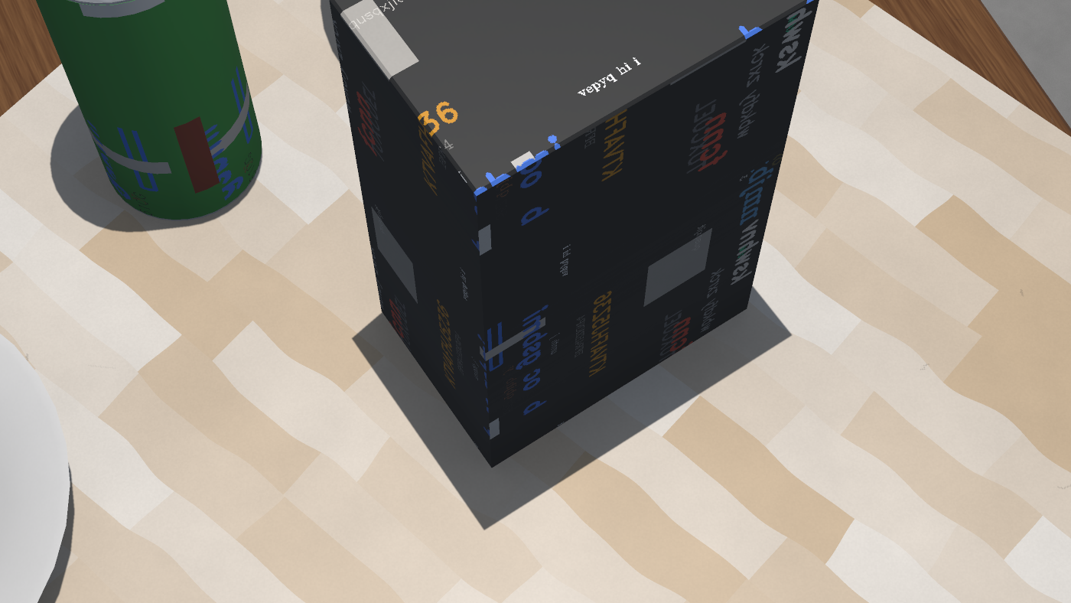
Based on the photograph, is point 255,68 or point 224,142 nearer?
point 224,142

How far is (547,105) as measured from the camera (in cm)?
44.8

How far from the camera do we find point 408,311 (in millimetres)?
582

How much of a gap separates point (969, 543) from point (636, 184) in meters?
0.18

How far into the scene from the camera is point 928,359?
0.61 meters

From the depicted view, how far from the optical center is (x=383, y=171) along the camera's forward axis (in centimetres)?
51.0

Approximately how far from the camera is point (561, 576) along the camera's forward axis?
58.3 centimetres

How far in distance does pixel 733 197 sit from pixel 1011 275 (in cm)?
13.9

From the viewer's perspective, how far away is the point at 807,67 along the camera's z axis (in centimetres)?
66.4

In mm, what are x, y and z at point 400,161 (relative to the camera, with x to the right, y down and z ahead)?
(-35, -36, 486)

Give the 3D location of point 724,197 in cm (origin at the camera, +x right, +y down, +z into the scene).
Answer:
(5.3, -2.9, 53.1)

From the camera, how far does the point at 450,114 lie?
44.7 centimetres

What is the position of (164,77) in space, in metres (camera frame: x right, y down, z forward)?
(-0.109, -0.066, 0.557)

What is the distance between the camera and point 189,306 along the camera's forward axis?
2.044ft

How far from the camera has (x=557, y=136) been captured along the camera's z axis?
444mm

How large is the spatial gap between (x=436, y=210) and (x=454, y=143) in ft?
0.13

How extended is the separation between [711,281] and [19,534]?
224mm

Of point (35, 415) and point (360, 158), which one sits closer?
point (360, 158)

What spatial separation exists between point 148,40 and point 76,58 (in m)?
0.03

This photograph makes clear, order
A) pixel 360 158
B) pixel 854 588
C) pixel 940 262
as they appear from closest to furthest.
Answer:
1. pixel 360 158
2. pixel 854 588
3. pixel 940 262

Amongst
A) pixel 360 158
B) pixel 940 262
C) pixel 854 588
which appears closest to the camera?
pixel 360 158

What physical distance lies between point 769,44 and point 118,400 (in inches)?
10.09
